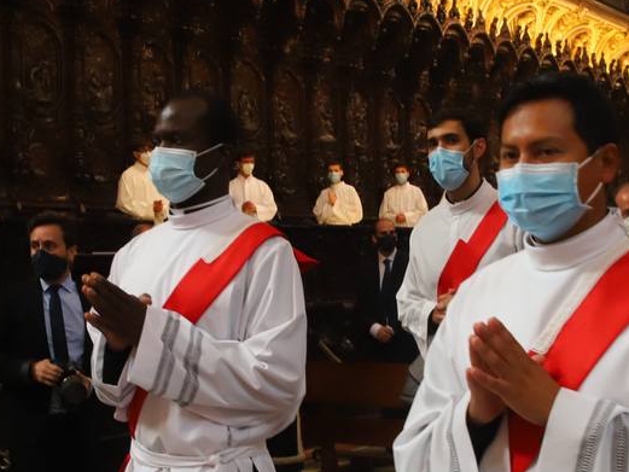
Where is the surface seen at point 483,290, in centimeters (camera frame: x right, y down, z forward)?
(35, 11, 231)

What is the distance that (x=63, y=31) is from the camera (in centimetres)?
1052

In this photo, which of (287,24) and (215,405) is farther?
(287,24)

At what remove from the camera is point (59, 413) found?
5142mm

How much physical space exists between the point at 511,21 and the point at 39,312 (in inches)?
559

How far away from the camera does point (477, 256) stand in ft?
14.3

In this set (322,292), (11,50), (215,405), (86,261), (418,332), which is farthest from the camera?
(322,292)

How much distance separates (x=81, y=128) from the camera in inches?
414

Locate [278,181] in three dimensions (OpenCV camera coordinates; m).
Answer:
(-0.42, -0.64, 13.07)

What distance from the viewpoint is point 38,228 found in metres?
5.32

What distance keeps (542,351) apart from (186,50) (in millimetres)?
10016

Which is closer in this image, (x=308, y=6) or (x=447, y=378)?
(x=447, y=378)

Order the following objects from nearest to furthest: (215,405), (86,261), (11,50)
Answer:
(215,405), (86,261), (11,50)

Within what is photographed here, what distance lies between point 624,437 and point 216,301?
1554 mm

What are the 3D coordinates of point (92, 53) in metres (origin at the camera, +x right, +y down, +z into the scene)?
(-2.12, -1.74, 10.75)

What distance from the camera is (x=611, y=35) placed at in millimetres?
21318

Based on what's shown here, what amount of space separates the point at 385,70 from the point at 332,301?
4.39m

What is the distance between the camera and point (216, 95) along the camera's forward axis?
11.2 ft

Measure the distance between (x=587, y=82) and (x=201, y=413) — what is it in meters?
1.46

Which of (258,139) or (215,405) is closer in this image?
(215,405)

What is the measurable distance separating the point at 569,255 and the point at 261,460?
4.47 ft

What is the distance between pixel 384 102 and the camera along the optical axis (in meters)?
14.8

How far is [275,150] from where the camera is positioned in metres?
13.1
